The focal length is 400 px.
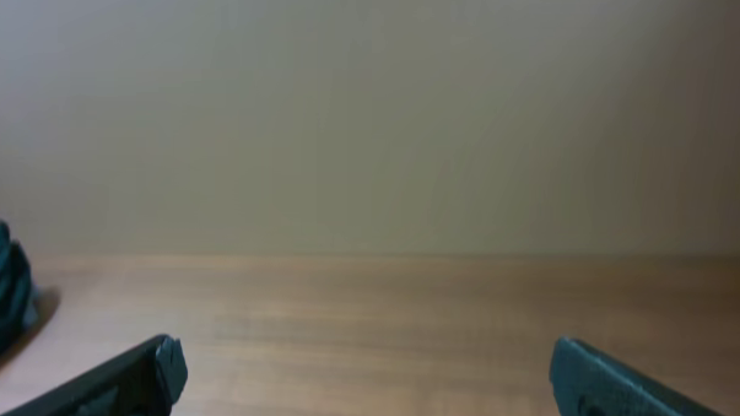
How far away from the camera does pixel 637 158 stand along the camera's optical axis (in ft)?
1.789

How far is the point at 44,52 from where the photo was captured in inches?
25.17

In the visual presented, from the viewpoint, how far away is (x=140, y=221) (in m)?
0.738

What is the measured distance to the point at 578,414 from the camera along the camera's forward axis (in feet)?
0.276

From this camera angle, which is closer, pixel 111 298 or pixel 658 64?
pixel 658 64

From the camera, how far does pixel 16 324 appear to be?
21.11 inches

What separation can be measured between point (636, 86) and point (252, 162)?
22.06 inches

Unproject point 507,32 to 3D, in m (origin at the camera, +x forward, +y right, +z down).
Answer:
(0.515, 0.178, -0.228)

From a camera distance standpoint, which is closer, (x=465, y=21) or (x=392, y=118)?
(x=465, y=21)

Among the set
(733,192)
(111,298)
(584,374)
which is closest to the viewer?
(584,374)

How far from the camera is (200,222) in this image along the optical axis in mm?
715

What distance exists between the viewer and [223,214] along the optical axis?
27.52 inches

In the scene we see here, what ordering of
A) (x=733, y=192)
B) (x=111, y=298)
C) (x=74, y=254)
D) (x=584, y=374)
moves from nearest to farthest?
(x=584, y=374), (x=733, y=192), (x=111, y=298), (x=74, y=254)

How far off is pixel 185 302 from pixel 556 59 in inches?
24.53

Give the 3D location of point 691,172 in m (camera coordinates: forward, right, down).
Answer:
(0.540, 0.439, -0.049)

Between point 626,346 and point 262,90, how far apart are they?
22.70 inches

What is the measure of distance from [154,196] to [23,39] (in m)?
0.314

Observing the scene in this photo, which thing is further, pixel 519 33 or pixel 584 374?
pixel 519 33

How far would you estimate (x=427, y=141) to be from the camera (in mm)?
587

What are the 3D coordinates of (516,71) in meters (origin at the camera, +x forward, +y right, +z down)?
(0.531, 0.195, -0.182)

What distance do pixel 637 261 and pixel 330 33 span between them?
1.830ft

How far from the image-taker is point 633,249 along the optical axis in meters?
0.596

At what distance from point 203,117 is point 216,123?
0.024 m
